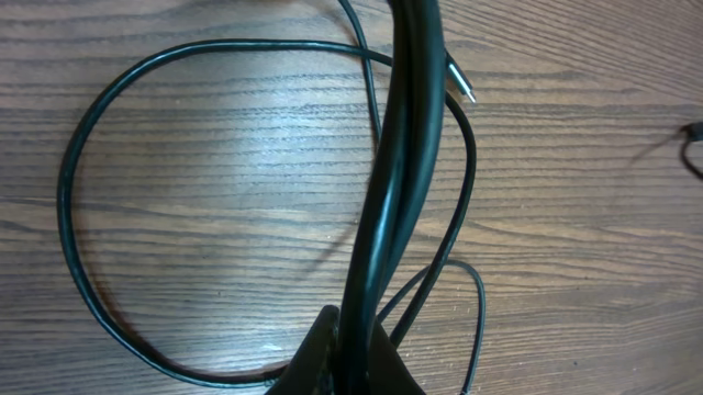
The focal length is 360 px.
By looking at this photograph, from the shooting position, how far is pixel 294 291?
0.698ft

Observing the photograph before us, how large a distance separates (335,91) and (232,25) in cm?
6.3

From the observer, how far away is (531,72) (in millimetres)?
255

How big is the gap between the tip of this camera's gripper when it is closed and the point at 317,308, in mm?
131

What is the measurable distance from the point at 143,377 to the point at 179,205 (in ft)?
0.31

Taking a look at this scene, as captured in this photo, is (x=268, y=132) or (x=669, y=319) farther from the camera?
(x=669, y=319)

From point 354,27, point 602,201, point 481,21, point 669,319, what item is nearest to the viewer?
point 354,27

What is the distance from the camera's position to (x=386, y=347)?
70mm

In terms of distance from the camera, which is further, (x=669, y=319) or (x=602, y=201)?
(x=669, y=319)

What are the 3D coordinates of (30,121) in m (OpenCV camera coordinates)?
(-0.144, -0.034, 0.158)

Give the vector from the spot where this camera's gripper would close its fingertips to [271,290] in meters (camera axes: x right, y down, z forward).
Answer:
(-0.046, 0.020, 0.112)

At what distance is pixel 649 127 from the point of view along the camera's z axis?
1.018 feet

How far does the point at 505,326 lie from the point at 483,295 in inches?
1.49

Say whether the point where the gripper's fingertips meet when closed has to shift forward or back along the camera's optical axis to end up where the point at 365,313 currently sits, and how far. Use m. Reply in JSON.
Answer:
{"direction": "back", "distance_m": 0.022}

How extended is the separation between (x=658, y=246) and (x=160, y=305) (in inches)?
16.60

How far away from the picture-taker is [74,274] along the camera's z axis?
0.555 ft

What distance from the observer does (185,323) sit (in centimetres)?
19.3

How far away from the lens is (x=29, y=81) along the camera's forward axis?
0.511ft

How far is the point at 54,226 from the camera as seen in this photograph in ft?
0.54

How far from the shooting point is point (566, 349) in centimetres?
31.0

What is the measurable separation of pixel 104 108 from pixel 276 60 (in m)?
0.09

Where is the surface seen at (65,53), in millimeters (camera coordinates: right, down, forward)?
(-129, -65, 159)

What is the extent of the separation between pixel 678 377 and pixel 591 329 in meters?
0.17

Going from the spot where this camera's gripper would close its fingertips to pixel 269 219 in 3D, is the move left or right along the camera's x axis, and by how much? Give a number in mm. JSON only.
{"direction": "left", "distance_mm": 46}

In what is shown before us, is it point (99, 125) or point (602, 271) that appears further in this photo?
point (602, 271)

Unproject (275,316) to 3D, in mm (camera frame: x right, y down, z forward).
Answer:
(-46, 70, 211)

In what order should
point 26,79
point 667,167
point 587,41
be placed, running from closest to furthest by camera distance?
point 26,79
point 587,41
point 667,167
